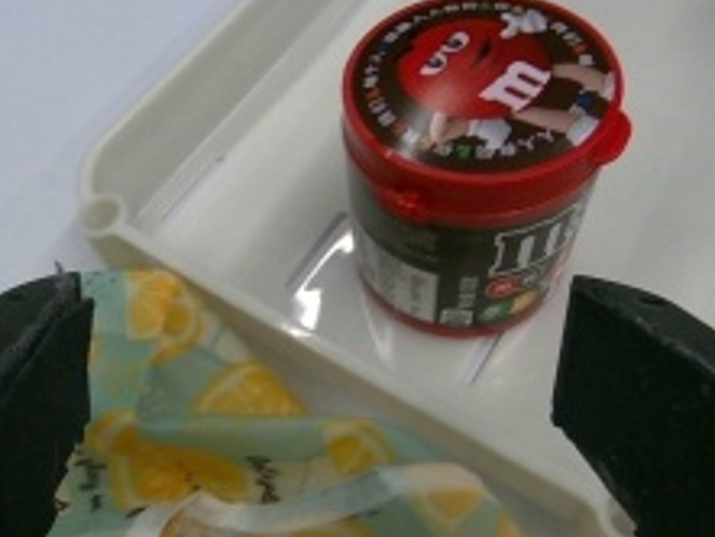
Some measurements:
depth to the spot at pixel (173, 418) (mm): 163
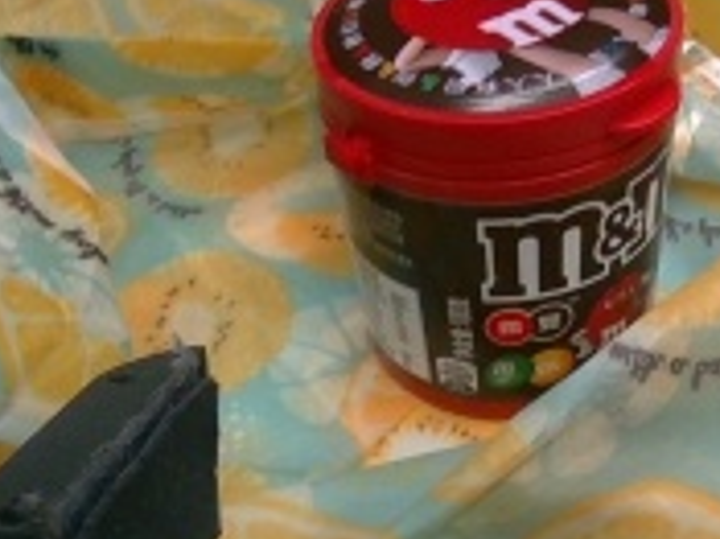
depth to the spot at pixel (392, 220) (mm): 156
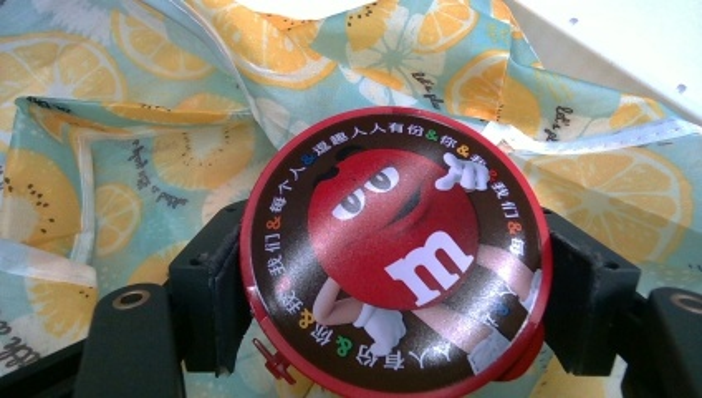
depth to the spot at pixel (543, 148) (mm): 140
